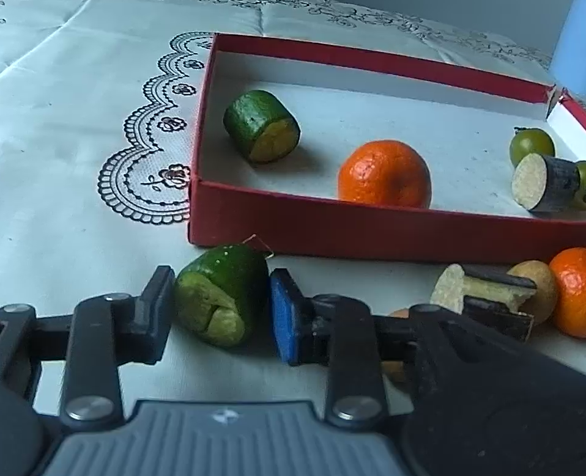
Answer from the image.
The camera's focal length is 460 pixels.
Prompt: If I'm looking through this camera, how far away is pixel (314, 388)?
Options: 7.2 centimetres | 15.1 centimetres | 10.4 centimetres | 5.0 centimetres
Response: 15.1 centimetres

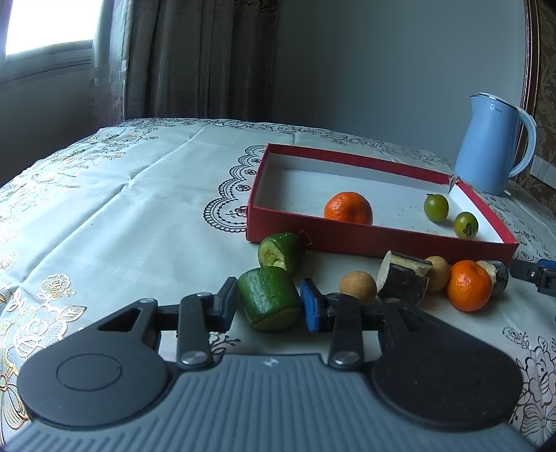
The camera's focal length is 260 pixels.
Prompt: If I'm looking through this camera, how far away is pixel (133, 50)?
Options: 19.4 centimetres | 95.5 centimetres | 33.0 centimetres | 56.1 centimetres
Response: 56.1 centimetres

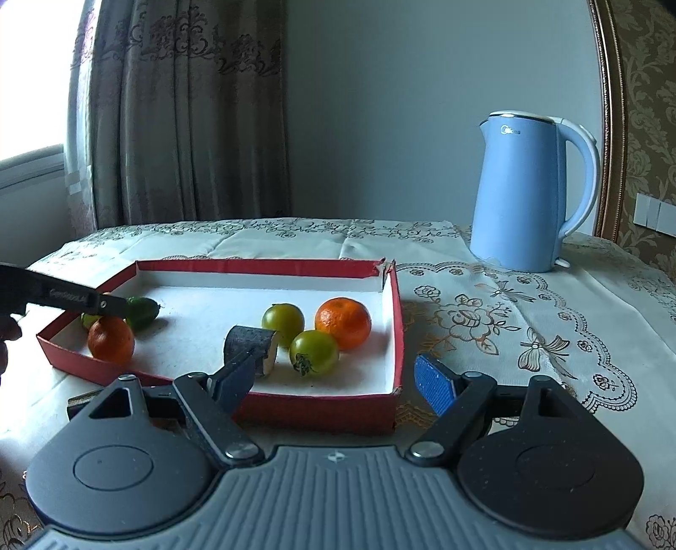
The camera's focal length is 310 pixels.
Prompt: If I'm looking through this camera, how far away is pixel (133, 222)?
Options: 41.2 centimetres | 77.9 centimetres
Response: 77.9 centimetres

